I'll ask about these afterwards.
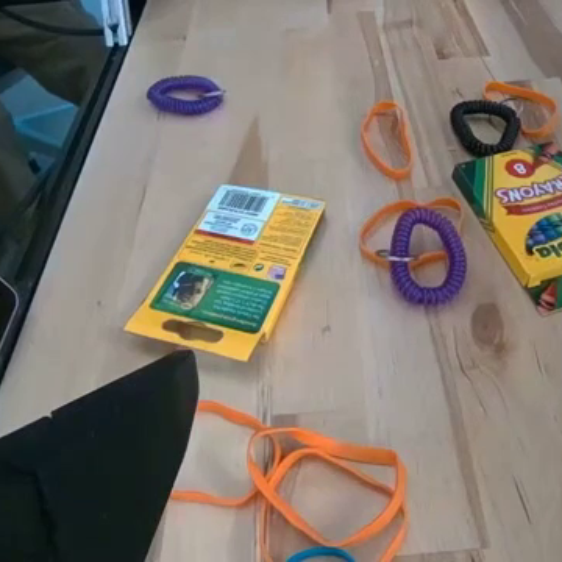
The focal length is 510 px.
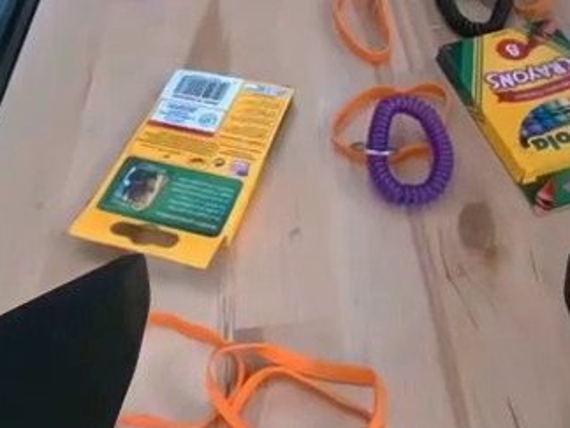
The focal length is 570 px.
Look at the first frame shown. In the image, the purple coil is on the right.
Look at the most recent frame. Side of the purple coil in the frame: right.
